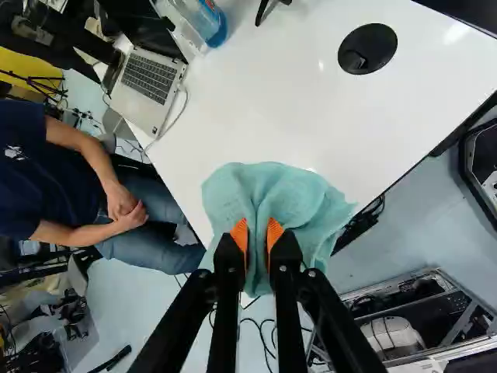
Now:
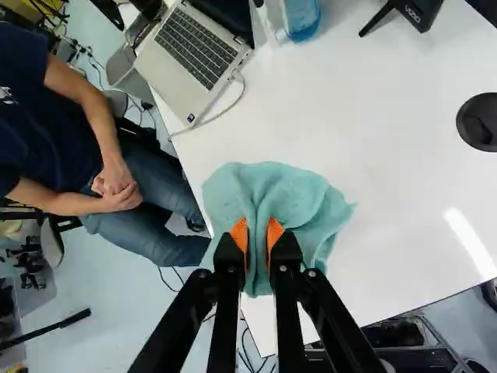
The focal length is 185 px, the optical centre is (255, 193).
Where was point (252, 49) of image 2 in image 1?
[186, 64]
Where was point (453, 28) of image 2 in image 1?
out of view
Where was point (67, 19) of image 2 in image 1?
[66, 94]
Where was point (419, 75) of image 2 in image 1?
[304, 37]
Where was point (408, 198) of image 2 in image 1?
[318, 133]
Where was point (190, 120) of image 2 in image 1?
[154, 132]
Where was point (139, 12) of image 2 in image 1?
[107, 66]
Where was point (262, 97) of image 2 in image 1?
[201, 96]
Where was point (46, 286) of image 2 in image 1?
[89, 332]
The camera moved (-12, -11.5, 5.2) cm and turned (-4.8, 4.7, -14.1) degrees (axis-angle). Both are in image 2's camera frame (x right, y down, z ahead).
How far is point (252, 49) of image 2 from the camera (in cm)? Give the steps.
Match in image 1: (186, 64)
Lens distortion: small
Without the rotation = (186, 64) rotated by (4.8, -4.7, 14.1) degrees = (202, 19)
Disparity in x = 202 - 252 = -50 px
Pixels from centre = 202 - 255 = -53 px
Depth = (focal length × move right - pixels from centre × move ahead) / disparity = (185 × (-12) - (-53) × 5.2) / (-50) = (-2220 - (-275.6)) / (-50) = -1944.4 / (-50) = 38.9 cm
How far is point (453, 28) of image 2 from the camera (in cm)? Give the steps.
Match in image 1: out of view, so can't triangulate
Depth ≈ 27.2 cm
